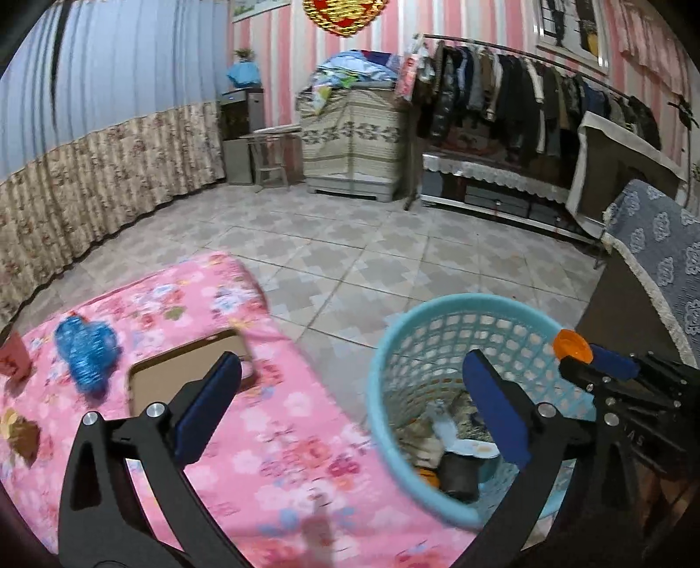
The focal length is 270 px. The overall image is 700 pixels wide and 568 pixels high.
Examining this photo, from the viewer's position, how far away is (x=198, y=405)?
0.232ft

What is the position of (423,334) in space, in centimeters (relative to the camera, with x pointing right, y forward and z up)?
(8.0, 28.6, -5.5)

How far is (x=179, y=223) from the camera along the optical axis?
1760 millimetres

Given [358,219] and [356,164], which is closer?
[358,219]

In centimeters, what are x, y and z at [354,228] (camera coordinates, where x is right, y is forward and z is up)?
(2.6, 158.9, 32.7)

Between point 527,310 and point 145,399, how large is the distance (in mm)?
421

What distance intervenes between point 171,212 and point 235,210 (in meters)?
0.72

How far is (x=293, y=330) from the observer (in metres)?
0.93

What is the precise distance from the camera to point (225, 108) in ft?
6.89

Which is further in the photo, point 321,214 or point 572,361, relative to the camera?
point 321,214

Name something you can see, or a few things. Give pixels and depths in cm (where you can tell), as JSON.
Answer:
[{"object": "pink cloth", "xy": [285, 438], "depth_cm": 18.6}, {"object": "blue wrapper", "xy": [87, 349]}, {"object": "phone case", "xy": [174, 380], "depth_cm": 21.6}]

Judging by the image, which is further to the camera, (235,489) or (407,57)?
(407,57)

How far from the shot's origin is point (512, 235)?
1.58m

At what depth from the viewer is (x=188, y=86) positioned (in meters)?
1.74

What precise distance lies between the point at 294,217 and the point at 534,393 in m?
1.68

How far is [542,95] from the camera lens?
1030mm

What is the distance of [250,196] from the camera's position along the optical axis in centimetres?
215.6

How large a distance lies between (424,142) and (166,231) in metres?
2.06
